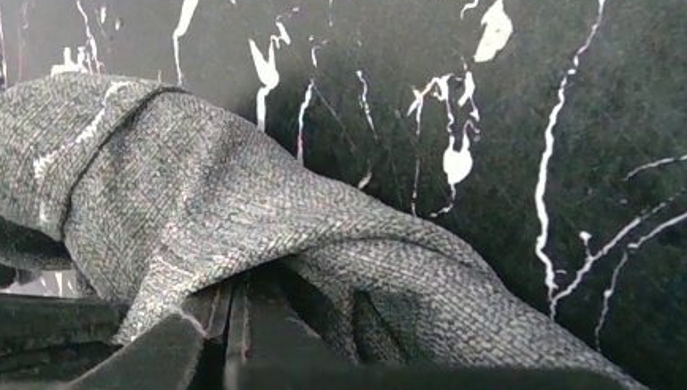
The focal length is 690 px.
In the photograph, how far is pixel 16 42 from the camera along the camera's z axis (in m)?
0.30

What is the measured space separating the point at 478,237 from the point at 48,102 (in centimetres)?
9.0

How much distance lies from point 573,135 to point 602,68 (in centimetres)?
1.0

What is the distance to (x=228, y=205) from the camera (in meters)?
0.12

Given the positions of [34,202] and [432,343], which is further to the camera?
[34,202]

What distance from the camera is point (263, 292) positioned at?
0.385 feet

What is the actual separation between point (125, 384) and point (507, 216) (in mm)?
64

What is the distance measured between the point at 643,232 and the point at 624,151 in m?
0.01

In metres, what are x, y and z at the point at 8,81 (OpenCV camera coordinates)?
(-0.165, -0.056, 0.323)

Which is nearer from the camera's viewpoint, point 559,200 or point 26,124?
point 559,200

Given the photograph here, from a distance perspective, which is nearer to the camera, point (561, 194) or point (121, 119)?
point (561, 194)

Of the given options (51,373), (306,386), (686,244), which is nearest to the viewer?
(306,386)

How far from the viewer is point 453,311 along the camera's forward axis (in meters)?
0.10

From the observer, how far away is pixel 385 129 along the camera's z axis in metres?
0.13

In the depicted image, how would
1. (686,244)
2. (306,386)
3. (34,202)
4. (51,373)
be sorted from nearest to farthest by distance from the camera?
(306,386)
(686,244)
(51,373)
(34,202)

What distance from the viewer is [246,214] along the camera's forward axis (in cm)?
11.8

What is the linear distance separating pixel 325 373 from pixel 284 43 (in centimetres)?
12.1

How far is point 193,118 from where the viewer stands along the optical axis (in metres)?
0.14

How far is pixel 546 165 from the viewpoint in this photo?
10.4 cm

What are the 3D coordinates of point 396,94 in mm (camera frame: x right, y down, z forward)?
(9, -18, 125)

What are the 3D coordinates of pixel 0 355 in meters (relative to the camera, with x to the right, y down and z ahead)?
(-0.056, 0.027, 0.108)

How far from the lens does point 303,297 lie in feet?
0.39
